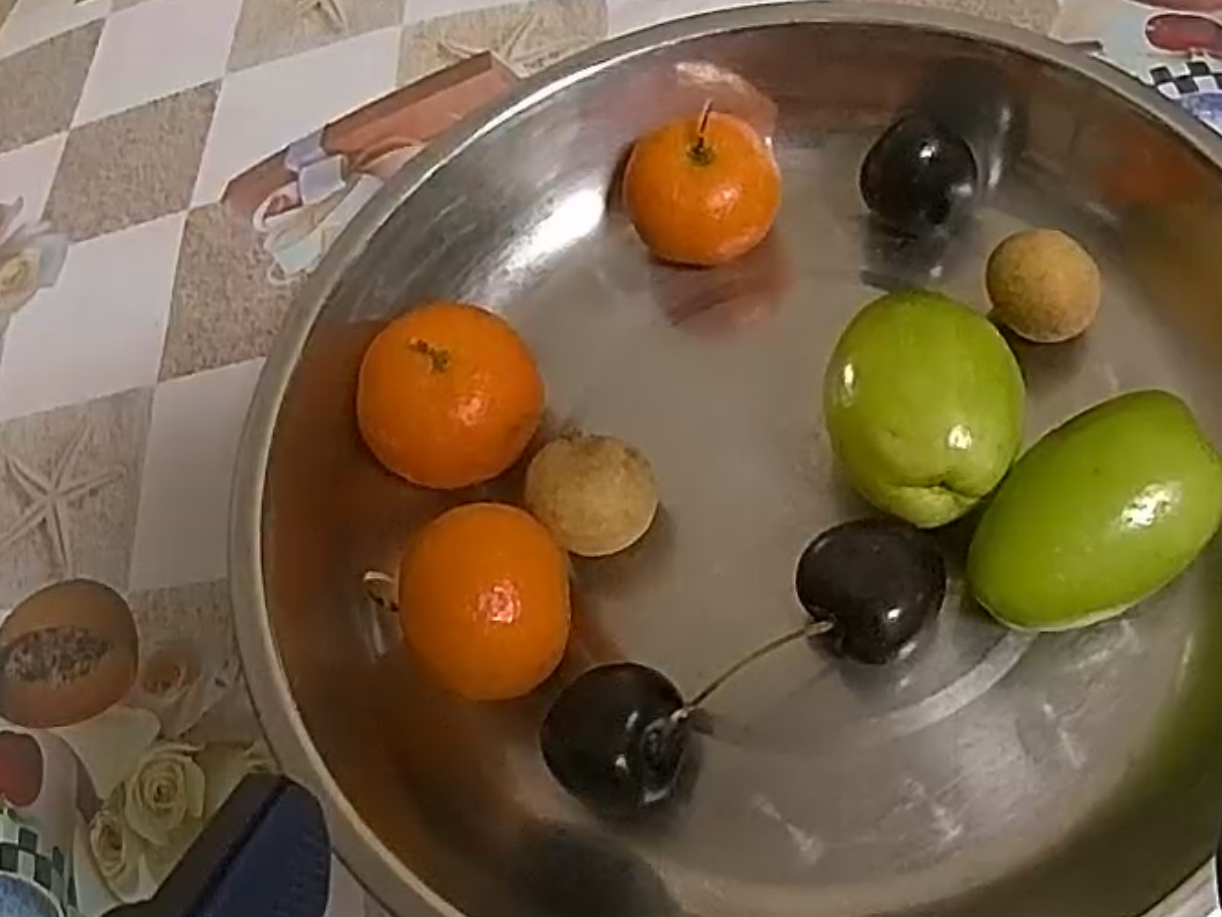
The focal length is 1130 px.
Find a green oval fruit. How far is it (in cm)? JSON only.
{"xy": [1111, 498], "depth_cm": 19.4}
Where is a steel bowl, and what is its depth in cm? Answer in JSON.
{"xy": [968, 837], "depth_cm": 20.1}
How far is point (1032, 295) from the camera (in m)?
0.236
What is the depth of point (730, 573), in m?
0.230
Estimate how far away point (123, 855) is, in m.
0.211
